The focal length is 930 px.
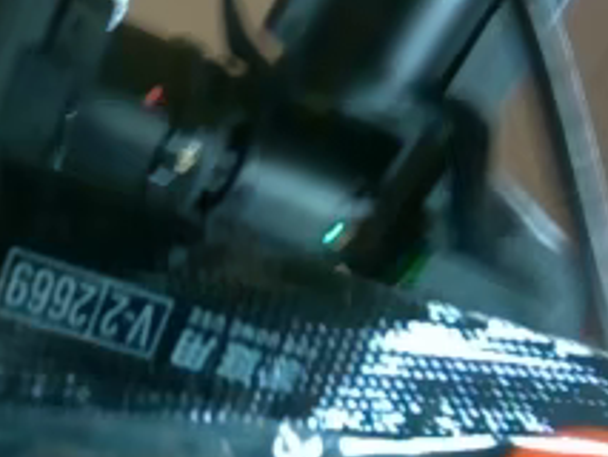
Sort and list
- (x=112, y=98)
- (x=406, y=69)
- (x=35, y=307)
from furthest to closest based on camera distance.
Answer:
(x=406, y=69) → (x=112, y=98) → (x=35, y=307)

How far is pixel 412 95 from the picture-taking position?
0.952 feet

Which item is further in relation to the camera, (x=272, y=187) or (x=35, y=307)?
(x=272, y=187)

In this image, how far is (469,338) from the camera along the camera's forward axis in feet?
0.273

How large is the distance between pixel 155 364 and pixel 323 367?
0.014 meters

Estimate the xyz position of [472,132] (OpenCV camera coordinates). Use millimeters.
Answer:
(48, -27, 300)

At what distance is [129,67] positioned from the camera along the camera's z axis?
0.264 m

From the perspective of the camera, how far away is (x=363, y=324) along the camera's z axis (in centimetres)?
8.0

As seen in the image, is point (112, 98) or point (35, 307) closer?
point (35, 307)

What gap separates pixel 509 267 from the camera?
0.297 meters

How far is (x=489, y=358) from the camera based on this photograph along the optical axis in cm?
8.4

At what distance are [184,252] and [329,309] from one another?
0.013 m

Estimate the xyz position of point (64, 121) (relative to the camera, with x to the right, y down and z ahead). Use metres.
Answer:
(-0.061, -0.028, 0.235)

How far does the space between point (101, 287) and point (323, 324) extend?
1.9 centimetres

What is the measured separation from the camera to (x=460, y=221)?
0.978ft

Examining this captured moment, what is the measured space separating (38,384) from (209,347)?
0.047 feet

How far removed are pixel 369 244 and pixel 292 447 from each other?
8.94 inches

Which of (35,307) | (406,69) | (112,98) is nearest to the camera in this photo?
(35,307)

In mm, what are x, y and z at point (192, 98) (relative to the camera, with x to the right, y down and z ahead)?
(-32, -37, 272)

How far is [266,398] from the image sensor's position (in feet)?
0.253

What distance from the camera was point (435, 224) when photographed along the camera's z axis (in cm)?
29.8

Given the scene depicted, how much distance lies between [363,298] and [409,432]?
1.2 centimetres
